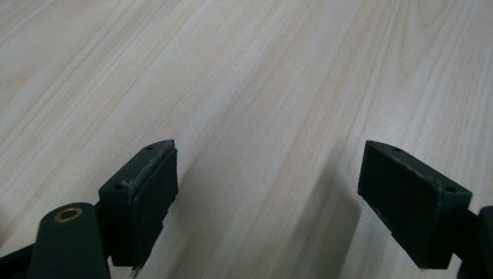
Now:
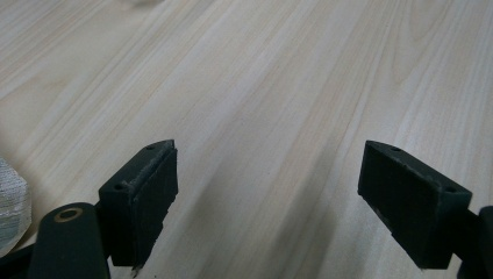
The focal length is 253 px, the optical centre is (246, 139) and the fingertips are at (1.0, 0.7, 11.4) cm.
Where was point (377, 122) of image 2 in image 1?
[384, 120]
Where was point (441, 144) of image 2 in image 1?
[456, 145]
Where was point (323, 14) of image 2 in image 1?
out of view
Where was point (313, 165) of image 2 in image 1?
[314, 171]
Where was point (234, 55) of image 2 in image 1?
[222, 44]
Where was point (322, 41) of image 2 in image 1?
[322, 28]
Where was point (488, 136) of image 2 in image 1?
out of view
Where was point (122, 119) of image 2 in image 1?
[94, 120]
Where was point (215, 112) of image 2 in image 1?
[201, 111]
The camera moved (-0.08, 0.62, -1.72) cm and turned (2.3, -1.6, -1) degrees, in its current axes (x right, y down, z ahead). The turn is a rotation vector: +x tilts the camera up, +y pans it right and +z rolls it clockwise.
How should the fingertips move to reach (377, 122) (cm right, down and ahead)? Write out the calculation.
In image 1: (384, 120)
Lens distortion: small
Without the rotation = (384, 120) rotated by (-2.3, 1.6, 1) degrees = (393, 132)
Parallax in x = 393 - 377 = 16 px
Pixels from centre = 393 - 246 = 147 px
Depth = (focal length * move right - pixels from centre * move ahead) / parallax = (253 * (-0.08) - 147 * (-1.72)) / 16 = (-20.24 - (-252.84)) / 16 = 232.6 / 16 = 14.5 cm
Right of the camera = (x - centre x) * depth / focal length = (377 - 246) * 14.5 / 253 = 7.5 cm
Down from the camera = (y - centre y) * depth / focal length = (122 - 139) * 14.5 / 253 = -1.0 cm
From the fingertips = (right, down, depth) - fingertips = (7.5, -1.0, 14.5) - (1.0, 0.7, 11.4) = (6.5, -1.7, 3.1) cm
Would the fingertips close on that exact spot? no
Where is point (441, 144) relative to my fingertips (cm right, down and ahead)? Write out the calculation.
In image 1: (456, 145)
Lens distortion: small
Without the rotation = (456, 145) rotated by (-2.3, 1.6, 1) degrees = (468, 159)
Parallax in x = 468 - 441 = 27 px
Pixels from centre = 468 - 246 = 222 px
Depth = (focal length * move right - pixels from centre * move ahead) / parallax = (253 * (-0.08) - 222 * (-1.72)) / 27 = (-20.24 - (-381.84)) / 27 = 361.6 / 27 = 13.4 cm
Right of the camera = (x - centre x) * depth / focal length = (441 - 246) * 13.4 / 253 = 10.3 cm
Down from the camera = (y - centre y) * depth / focal length = (144 - 139) * 13.4 / 253 = 0.3 cm
From the fingertips = (right, down, depth) - fingertips = (10.3, 0.3, 13.4) - (1.0, 0.7, 11.4) = (9.3, -0.4, 2.0) cm
Would the fingertips close on that exact spot? no
